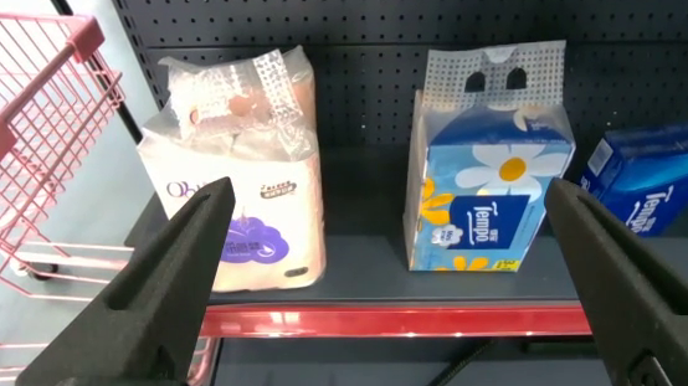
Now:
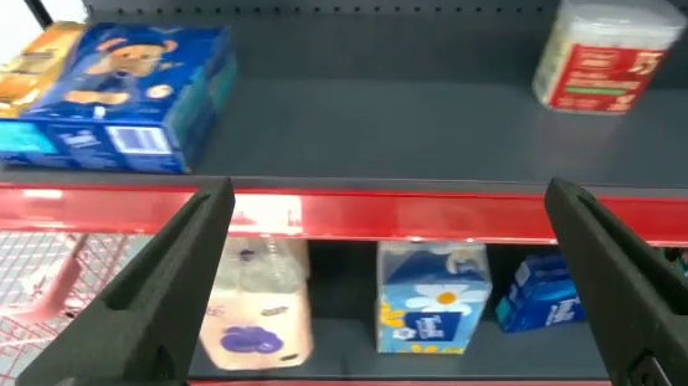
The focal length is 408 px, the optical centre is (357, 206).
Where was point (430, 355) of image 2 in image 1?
[476, 273]
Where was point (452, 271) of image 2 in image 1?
[522, 127]
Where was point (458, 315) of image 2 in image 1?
[524, 202]
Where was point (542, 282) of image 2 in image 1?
[630, 160]
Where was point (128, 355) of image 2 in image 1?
on the gripper
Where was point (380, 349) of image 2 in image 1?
[413, 265]
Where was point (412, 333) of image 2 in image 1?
[458, 234]
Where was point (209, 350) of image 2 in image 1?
hidden
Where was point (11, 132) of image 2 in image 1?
out of view
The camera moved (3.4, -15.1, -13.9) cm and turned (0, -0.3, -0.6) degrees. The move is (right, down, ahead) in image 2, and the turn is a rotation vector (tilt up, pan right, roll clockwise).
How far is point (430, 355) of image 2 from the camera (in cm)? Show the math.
Match in image 1: (476, 273)
Lens distortion: small
Without the rotation = (476, 273) rotated by (0, 0.3, 0.6) degrees = (478, 274)
Parallax in y = 274 - 355 = -81 px
Pixels from centre = 274 - 206 = 68 px
Depth = (focal length · move down - pixels from centre · move ahead) / parallax = (408 · (-15.1) - 68 · (-13.9)) / (-81) = (-6160.8 - (-945.2)) / (-81) = -5215.6 / (-81) = 64.4 cm
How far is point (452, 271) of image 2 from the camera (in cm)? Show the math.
Match in image 1: (522, 127)
Lens distortion: small
Without the rotation = (522, 127) rotated by (0, 0.3, 0.6) degrees = (525, 129)
Parallax in y = 129 - 271 = -142 px
Pixels from centre = 129 - 206 = -77 px
Depth = (focal length · move down - pixels from centre · move ahead) / parallax = (408 · (-15.1) - (-77) · (-13.9)) / (-142) = (-6160.8 - 1070.3) / (-142) = -7231.1 / (-142) = 50.9 cm
